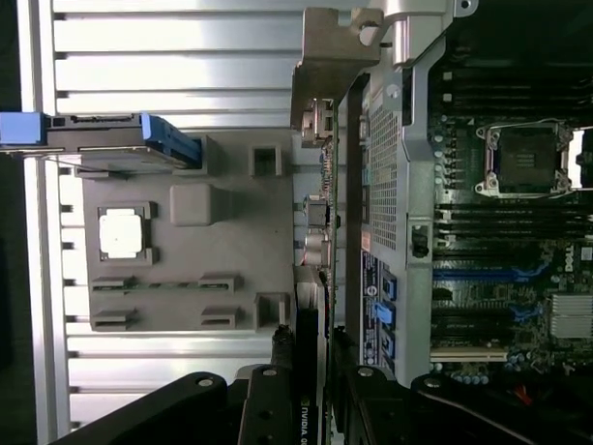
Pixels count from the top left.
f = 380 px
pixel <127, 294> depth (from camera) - 40 centimetres.
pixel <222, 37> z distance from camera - 39 centimetres.
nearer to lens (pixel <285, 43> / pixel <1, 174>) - Pixel <285, 43>.
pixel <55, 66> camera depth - 40 centimetres.
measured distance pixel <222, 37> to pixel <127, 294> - 29 centimetres.
